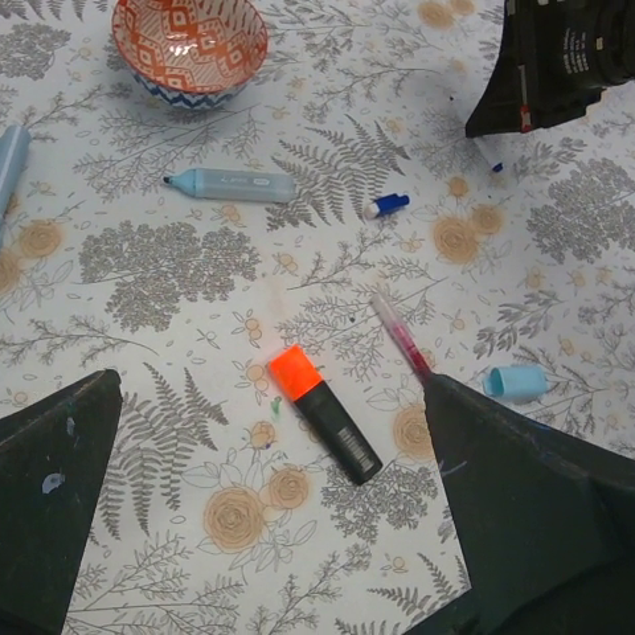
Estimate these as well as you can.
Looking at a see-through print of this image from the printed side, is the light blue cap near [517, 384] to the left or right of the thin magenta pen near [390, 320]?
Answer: right
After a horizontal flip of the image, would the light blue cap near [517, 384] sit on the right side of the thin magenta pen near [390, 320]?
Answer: no
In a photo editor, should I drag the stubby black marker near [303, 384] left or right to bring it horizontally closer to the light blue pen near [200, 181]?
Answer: left
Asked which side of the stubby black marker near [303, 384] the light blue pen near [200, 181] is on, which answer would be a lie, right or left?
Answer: right
